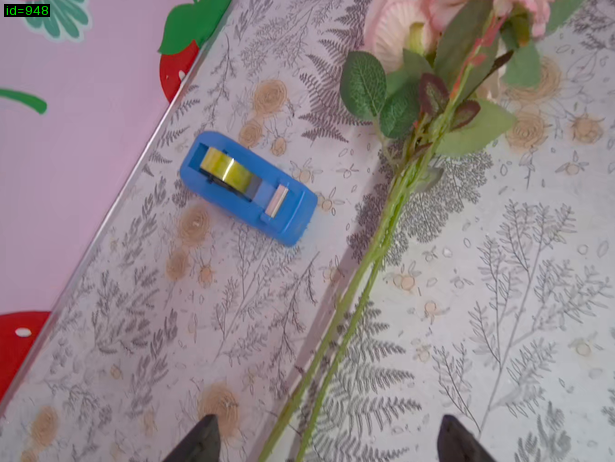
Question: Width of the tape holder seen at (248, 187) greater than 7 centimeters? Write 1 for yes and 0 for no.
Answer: 0

